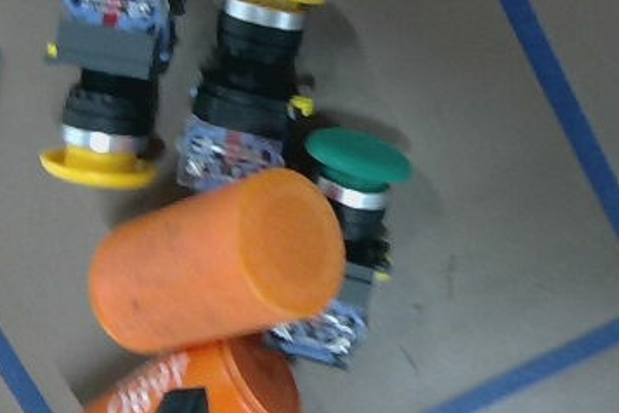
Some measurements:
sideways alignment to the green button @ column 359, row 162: Left by 2.2 centimetres
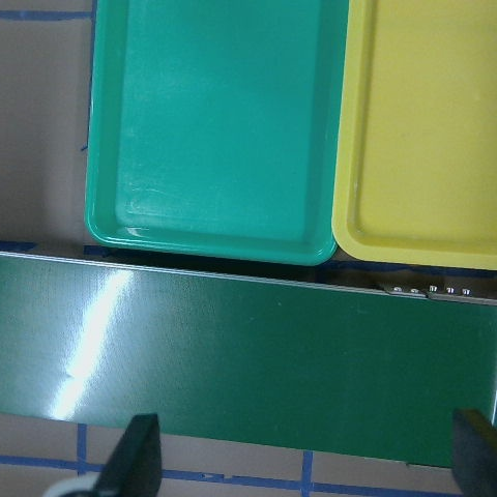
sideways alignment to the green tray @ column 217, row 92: Left by 6.2 centimetres
